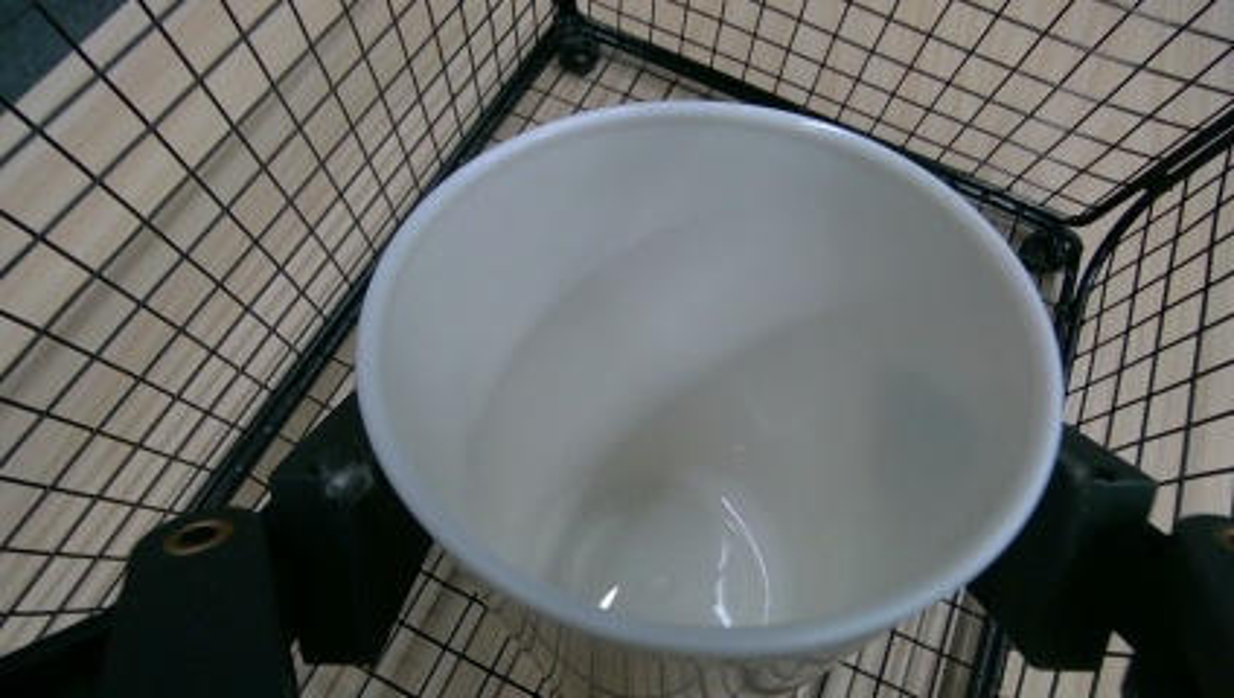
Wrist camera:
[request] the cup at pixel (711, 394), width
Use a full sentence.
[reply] A gripper closing on the cup at pixel (711, 394) needs an opening of about 6.4 centimetres.
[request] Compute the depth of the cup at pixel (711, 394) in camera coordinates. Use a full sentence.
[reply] From the look of it, the cup at pixel (711, 394) is 10.9 centimetres from the camera.
